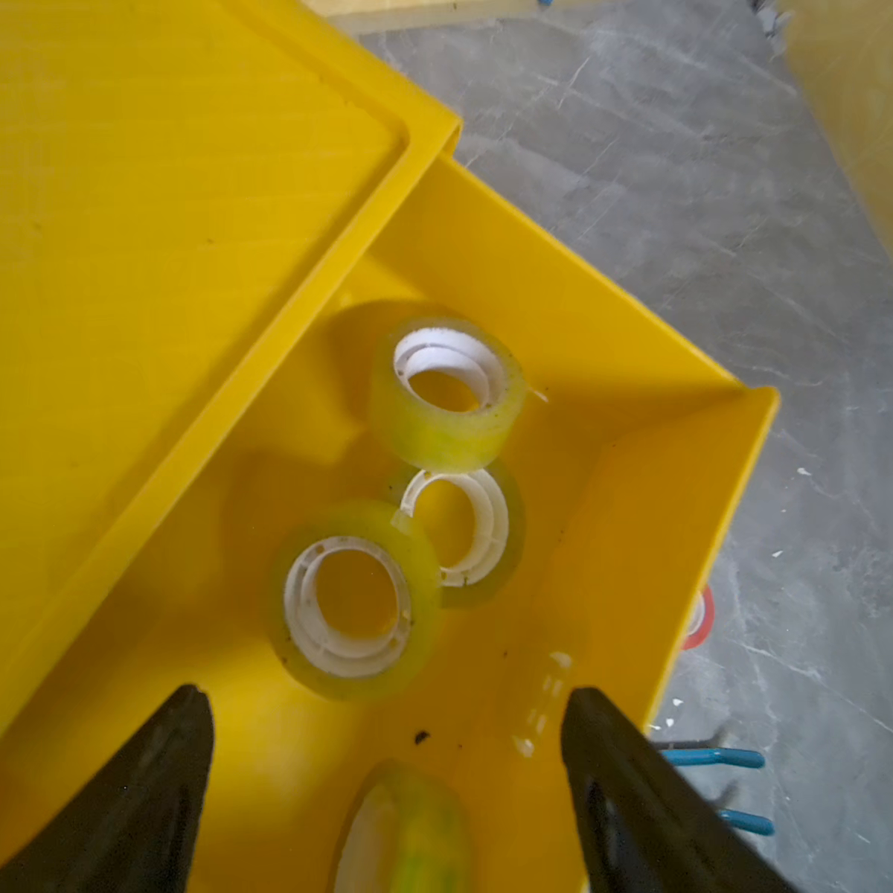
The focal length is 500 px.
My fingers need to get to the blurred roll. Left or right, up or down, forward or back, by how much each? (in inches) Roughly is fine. 0 in right, 2 in down, 0 in forward
